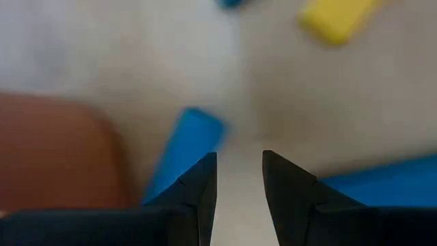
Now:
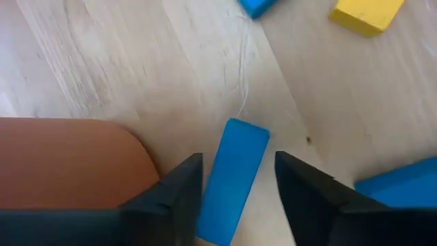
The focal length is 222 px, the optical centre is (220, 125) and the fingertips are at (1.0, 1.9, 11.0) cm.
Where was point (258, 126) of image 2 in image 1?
[216, 119]
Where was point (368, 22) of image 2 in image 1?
[332, 27]
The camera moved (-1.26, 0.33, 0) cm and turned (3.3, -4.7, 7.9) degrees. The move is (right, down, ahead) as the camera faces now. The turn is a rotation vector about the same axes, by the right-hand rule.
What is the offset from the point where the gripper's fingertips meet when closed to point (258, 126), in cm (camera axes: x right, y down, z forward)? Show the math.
In image 1: (216, 119)
Lens distortion: small
Corrected for the turn = (216, 119) rotated by (-3.3, 4.7, -7.9) degrees = (234, 131)
Shift in x = 234 - 258 = -24 px
Pixels from centre = 234 - 220 = 14 px
Depth = (focal length * move right - pixels from centre * move ahead) / shift = (222 * (-1.26) - 14 * 0) / (-24) = (-279.72 - 0) / (-24) = -279.72 / (-24) = 11.7 cm
Right of the camera = (x - centre x) * depth / focal length = (258 - 220) * 11.7 / 222 = 2.0 cm
Down from the camera = (y - centre y) * depth / focal length = (126 - 125) * 11.7 / 222 = 0.1 cm
From the fingertips = (right, down, depth) - fingertips = (2.0, 0.1, 11.7) - (1.0, 1.9, 11.0) = (1.0, -1.8, 0.7) cm
If I closed now, would that point be between the fingertips? maybe
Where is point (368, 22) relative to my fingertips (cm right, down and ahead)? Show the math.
In image 1: (332, 27)
Lens distortion: small
Corrected for the turn = (332, 27) rotated by (-3.3, 4.7, -7.9) degrees = (338, 22)
Shift in x = 338 - 368 = -30 px
Pixels from centre = 338 - 220 = 118 px
Depth = (focal length * move right - pixels from centre * move ahead) / shift = (222 * (-1.26) - 118 * 0) / (-30) = (-279.72 - 0) / (-30) = -279.72 / (-30) = 9.3 cm
Right of the camera = (x - centre x) * depth / focal length = (368 - 220) * 9.3 / 222 = 6.2 cm
Down from the camera = (y - centre y) * depth / focal length = (22 - 125) * 9.3 / 222 = -4.3 cm
From the fingertips = (right, down, depth) - fingertips = (6.2, -4.3, 9.3) - (1.0, 1.9, 11.0) = (5.2, -6.2, -1.7) cm
If I closed now, would that point be between the fingertips? no
